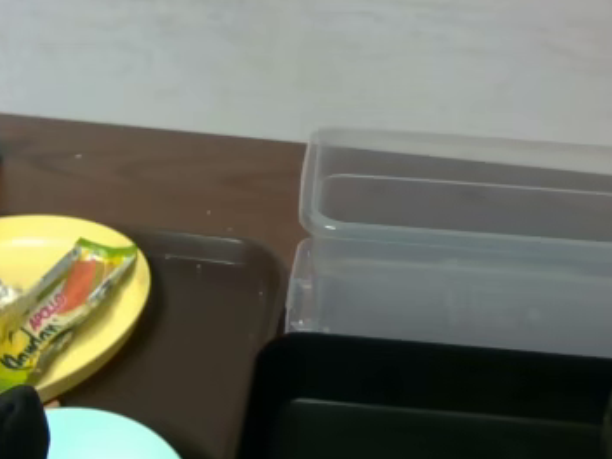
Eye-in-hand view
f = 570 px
### how much left or right till im lined up with the plate @ 94,343
0.128 meters left

### How far apart sideways are the gripper tips and the black tray @ 458,423, and in what direction?
0.077 meters right

### What is the forward (approach-axis) distance from the jaw tips to the plate @ 94,343?
0.196 meters

### How far past the fingertips, in the pointing direction, is the black tray @ 458,423?
0.159 meters

